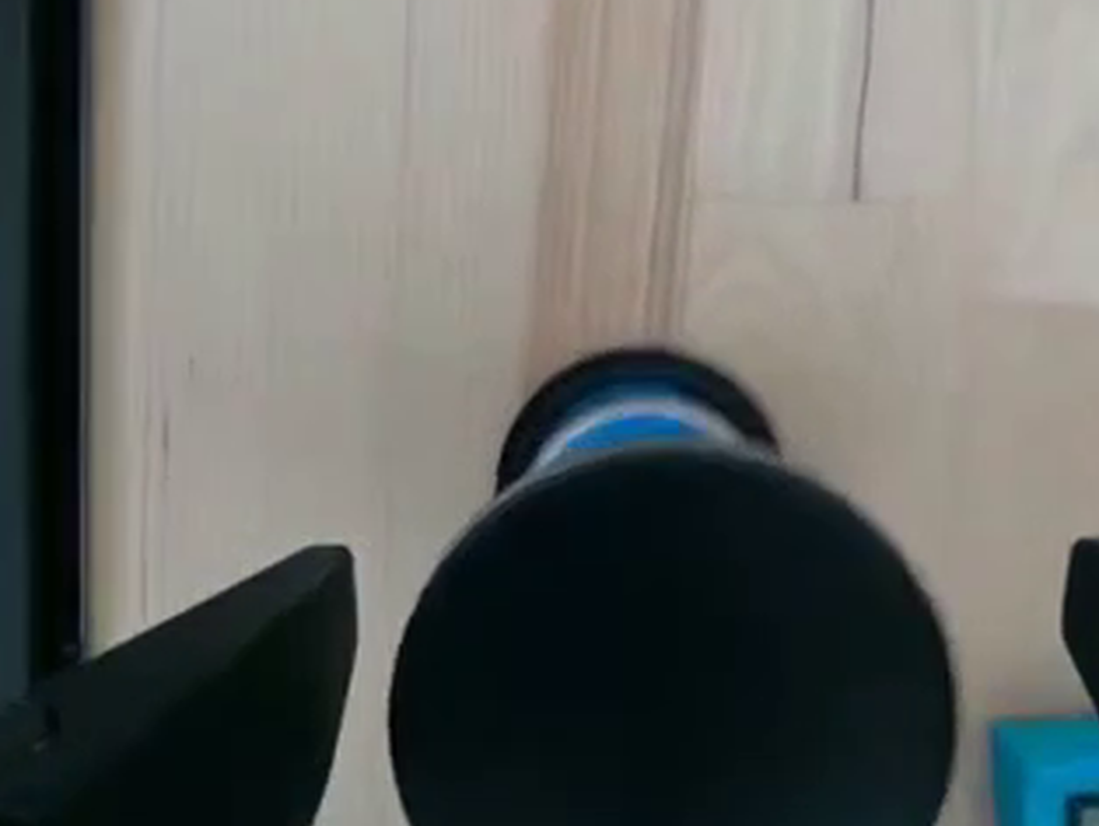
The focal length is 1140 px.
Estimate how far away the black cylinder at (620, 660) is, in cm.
9.0
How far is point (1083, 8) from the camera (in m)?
0.179
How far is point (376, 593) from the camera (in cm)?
18.9
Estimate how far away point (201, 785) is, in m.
0.077
